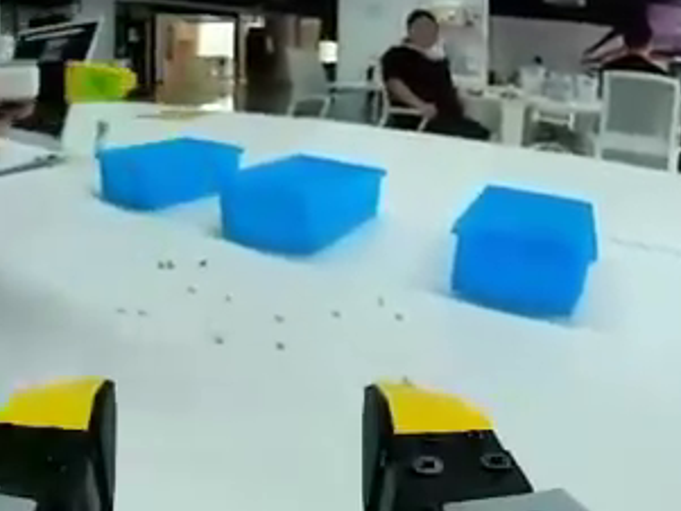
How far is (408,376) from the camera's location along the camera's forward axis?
0.282m

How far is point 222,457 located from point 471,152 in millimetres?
891

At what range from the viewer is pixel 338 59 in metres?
4.607

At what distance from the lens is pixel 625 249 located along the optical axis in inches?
19.26

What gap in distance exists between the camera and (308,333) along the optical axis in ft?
1.046

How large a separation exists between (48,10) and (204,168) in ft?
15.794

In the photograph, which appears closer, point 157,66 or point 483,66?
point 483,66

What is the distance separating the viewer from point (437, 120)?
8.655 feet

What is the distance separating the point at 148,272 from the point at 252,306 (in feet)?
0.331

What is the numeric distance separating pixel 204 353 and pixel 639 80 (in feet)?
8.081

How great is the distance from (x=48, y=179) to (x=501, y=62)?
4.936m

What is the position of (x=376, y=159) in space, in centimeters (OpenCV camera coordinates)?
(6.7, -17.0, 84.7)

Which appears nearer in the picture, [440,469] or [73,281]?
[440,469]

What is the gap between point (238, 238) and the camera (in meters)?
0.459

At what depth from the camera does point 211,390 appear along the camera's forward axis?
25.3 centimetres

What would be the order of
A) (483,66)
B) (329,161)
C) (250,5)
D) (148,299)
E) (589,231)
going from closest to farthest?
(148,299), (589,231), (329,161), (483,66), (250,5)

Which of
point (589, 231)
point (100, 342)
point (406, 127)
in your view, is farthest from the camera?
point (406, 127)

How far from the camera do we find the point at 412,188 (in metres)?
0.680

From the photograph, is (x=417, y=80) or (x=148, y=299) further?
(x=417, y=80)

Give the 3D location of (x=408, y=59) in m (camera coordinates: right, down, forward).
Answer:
(0.456, -1.178, 2.763)

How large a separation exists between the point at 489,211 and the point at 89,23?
27.78 inches

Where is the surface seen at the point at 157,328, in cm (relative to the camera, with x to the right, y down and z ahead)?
(-11.8, 5.2, 29.9)

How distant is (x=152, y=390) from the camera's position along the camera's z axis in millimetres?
244
